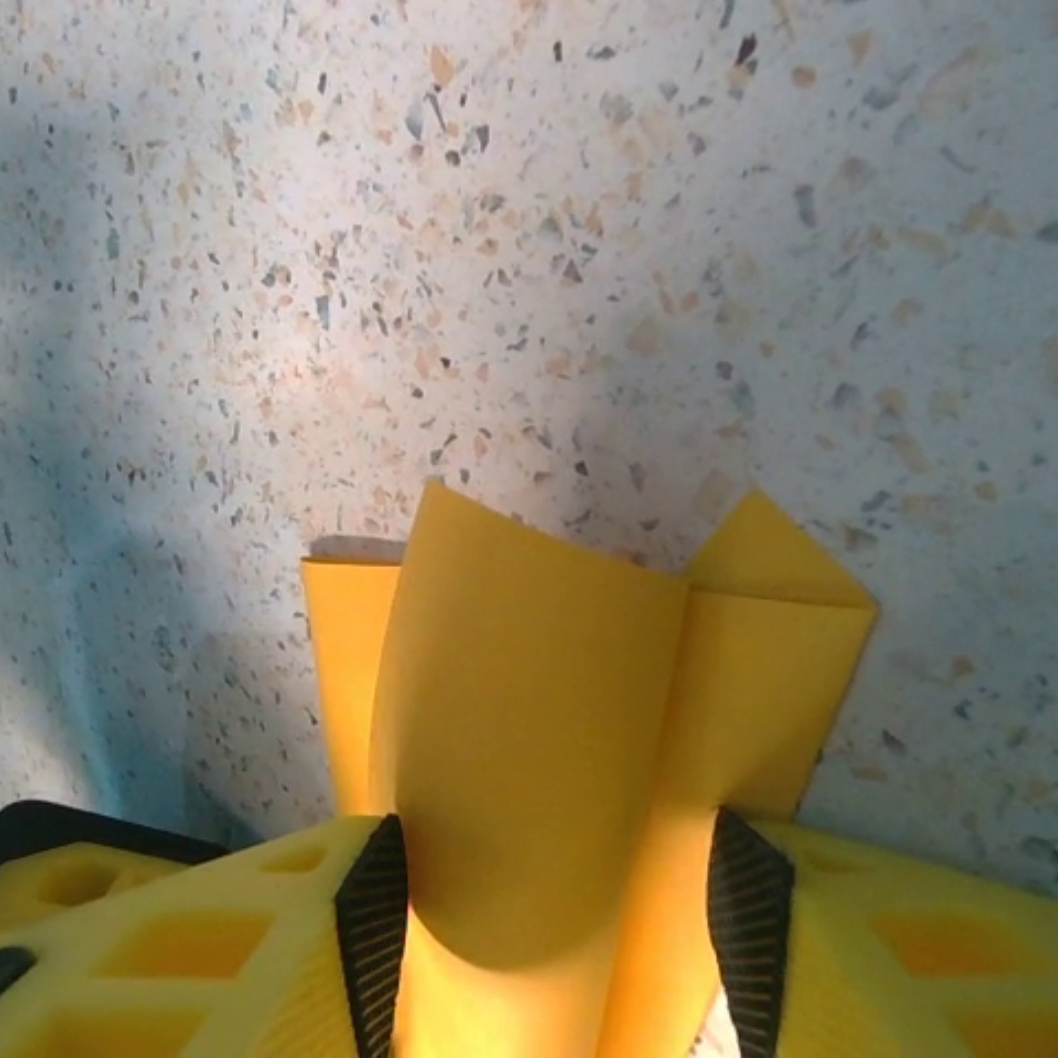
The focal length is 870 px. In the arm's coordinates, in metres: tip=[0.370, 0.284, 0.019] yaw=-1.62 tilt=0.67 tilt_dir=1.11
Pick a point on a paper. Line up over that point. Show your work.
Paper: at (527, 684)
Where the gripper would land: (584, 843)
Gap right in the picture ≈ -0.008 m
Gap up in the picture ≈ 0.018 m
Picture right, in the arm's axes = (cos(yaw), sin(yaw)) = (cos(-1.62), sin(-1.62)) = (-0.049, -0.999)
Picture up, in the arm's axes = (-sin(yaw), cos(yaw)) = (0.999, -0.049)
Move = gap right × picture right + gap up × picture up = -0.008 × (-0.049, -0.999) + 0.018 × (0.999, -0.049) = (0.018, 0.007) m
Target = tip + move = (0.370, 0.284) + (0.018, 0.007) = (0.388, 0.291) m
Distance to move = √(0.018² + 0.007²) = 0.019 m
Lined up before the move (within 0.02 m)? 0.019 < 0.02, so yes
